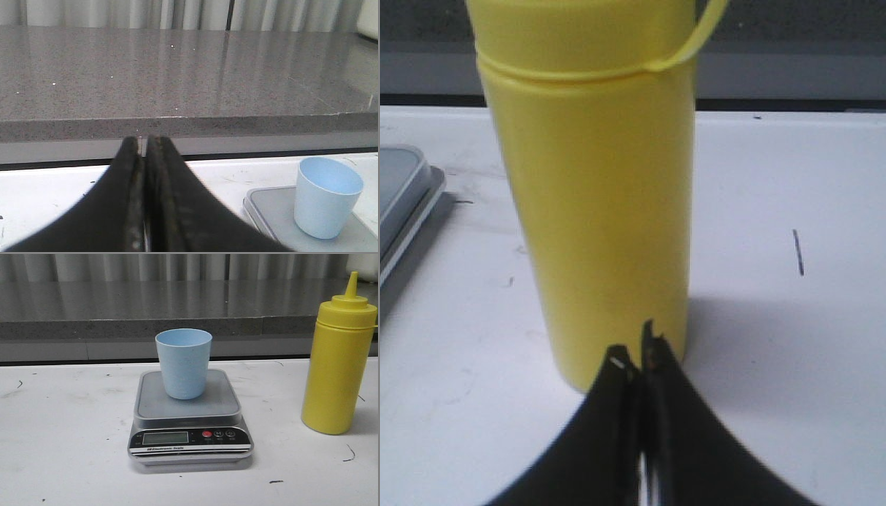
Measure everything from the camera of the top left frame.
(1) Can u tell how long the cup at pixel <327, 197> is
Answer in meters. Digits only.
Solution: 0.102
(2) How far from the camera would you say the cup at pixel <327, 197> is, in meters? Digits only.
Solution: 0.429
